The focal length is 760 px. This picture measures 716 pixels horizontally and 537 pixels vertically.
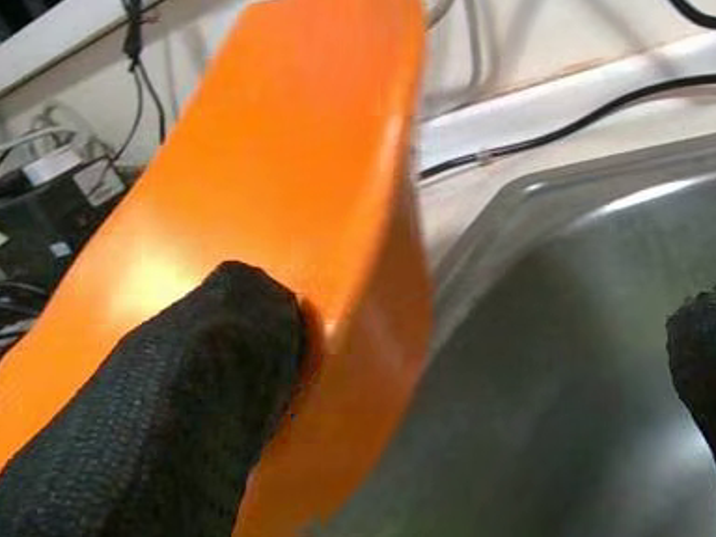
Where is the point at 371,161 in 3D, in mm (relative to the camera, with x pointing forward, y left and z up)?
(110, -2, 16)

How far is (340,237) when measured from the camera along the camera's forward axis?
0.367 ft

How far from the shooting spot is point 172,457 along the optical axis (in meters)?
0.067

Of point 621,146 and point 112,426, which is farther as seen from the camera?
point 621,146

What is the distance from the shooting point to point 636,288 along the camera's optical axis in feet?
1.215

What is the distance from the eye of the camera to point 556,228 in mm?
375

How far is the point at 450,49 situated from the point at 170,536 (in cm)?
48.0

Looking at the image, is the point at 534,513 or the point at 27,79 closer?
the point at 534,513

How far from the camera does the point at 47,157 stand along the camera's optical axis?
701mm

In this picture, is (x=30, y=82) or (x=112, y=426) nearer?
(x=112, y=426)

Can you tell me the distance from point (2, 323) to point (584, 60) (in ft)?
1.661

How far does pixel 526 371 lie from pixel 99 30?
497 mm

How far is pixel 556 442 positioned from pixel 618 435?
0.039 meters

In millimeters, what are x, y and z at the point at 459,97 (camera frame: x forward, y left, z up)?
(525, -72, 122)

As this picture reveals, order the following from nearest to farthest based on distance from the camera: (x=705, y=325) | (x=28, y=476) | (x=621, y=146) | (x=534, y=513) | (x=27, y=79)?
(x=28, y=476), (x=705, y=325), (x=534, y=513), (x=621, y=146), (x=27, y=79)

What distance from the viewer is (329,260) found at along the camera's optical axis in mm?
112

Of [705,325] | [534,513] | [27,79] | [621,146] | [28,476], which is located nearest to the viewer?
[28,476]

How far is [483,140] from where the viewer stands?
514mm

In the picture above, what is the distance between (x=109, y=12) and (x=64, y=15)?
72 millimetres

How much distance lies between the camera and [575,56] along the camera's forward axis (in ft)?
1.519

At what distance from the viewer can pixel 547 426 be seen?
367mm

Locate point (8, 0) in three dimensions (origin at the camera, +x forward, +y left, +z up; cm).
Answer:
(81.1, 36.3, 28.0)

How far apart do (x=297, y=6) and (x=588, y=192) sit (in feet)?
0.765
